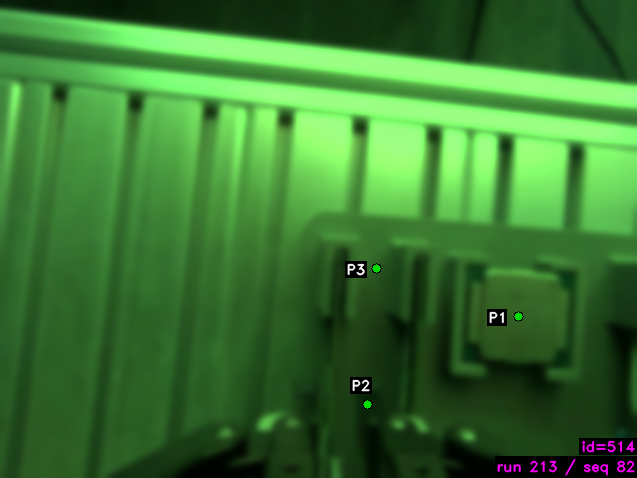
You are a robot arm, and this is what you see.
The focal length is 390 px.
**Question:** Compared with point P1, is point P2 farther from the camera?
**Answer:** no

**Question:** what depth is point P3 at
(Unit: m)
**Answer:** 0.20 m

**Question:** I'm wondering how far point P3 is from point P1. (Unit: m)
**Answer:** 0.07 m

